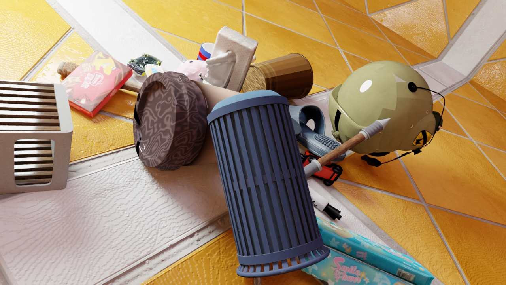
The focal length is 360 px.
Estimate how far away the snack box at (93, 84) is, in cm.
72.3
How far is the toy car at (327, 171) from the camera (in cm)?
81.5
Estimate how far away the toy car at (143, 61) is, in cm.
87.8
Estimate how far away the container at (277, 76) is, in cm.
99.8
